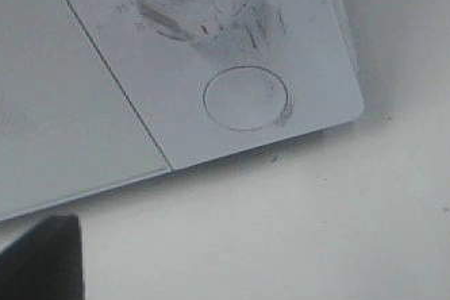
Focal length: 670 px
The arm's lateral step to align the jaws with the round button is 0.3 inches left.
